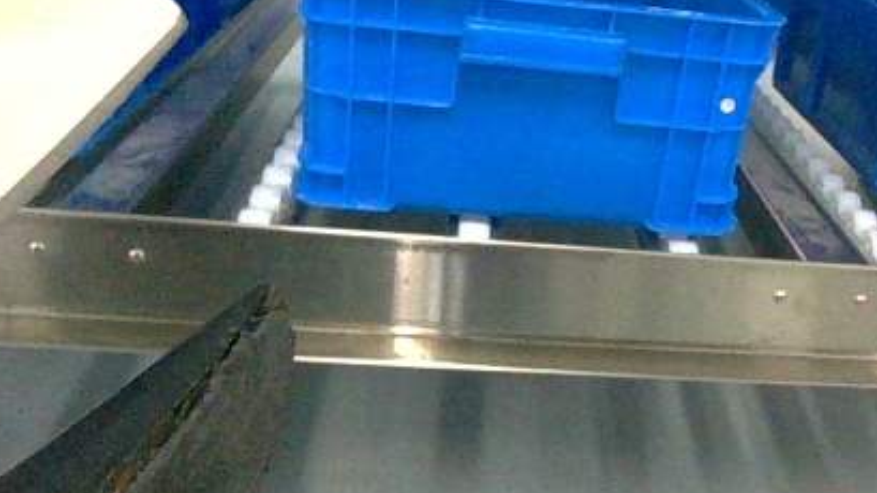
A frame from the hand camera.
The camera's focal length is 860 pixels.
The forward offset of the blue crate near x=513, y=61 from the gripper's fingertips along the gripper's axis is 40.4 centimeters.
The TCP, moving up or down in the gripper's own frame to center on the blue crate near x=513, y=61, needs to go 15.8 centimeters down.
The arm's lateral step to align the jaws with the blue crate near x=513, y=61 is 4.7 centimeters to the left.
